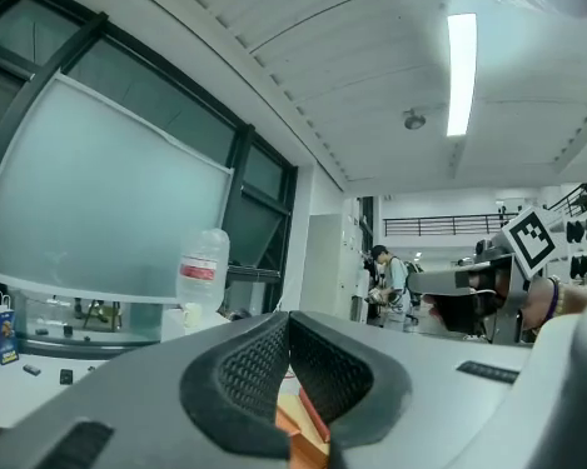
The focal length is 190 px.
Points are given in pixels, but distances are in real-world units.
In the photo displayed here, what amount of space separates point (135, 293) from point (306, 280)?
1.635 meters

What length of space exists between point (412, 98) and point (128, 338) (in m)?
3.236

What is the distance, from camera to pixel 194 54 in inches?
38.20

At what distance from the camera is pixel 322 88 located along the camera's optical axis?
155.3 centimetres

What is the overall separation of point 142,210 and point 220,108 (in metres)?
1.207

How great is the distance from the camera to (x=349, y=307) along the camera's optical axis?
222.2cm

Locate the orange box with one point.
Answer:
[303, 429]

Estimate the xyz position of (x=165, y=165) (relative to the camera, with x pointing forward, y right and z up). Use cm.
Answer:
(118.0, -94.9, 50.5)

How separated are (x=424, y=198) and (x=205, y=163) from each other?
6468mm

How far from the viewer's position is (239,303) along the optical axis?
2297mm

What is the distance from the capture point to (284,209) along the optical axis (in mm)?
2331

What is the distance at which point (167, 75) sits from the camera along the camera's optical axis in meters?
1.066

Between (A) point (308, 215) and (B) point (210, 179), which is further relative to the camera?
(A) point (308, 215)

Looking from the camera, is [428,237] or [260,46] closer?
[260,46]

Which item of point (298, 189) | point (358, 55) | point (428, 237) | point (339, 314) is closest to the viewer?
point (358, 55)

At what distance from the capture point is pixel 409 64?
3.654 ft

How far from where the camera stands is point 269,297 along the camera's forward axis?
2.290 metres

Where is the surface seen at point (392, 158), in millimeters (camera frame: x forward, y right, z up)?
(2499, 1469, 1105)
